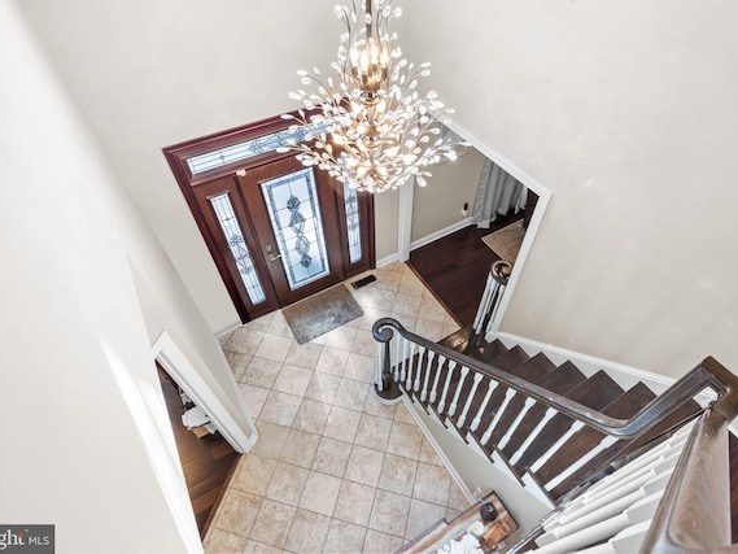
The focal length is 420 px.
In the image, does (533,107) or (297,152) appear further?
(297,152)

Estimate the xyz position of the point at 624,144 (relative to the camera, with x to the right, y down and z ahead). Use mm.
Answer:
(1479, -765, 2396)

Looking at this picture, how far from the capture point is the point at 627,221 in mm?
2599

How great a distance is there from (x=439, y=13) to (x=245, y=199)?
2.25 metres

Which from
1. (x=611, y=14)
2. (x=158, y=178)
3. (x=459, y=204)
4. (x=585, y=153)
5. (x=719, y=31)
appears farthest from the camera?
(x=459, y=204)

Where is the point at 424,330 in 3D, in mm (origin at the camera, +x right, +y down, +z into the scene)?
(642, 606, 4797)

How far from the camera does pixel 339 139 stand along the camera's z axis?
2.34 metres

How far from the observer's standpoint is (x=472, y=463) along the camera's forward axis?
11.0ft

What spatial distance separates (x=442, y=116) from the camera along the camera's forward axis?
12.2ft

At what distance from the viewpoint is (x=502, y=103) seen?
3.08m

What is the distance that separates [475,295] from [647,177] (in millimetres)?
2911

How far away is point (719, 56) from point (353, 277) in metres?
4.05

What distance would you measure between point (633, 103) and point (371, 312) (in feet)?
11.0

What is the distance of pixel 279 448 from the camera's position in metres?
3.95

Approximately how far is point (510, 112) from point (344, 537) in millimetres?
3560

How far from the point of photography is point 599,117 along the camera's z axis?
8.08 ft

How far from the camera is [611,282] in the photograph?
291cm

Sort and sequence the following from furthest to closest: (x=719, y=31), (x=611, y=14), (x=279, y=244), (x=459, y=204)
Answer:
(x=459, y=204) → (x=279, y=244) → (x=611, y=14) → (x=719, y=31)

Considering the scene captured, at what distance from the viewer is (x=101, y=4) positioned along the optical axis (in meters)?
2.53

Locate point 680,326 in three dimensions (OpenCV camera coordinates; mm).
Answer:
(1934, 305, 2563)

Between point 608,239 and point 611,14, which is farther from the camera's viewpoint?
point 608,239

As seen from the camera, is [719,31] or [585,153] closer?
[719,31]

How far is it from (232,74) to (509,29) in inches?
77.9
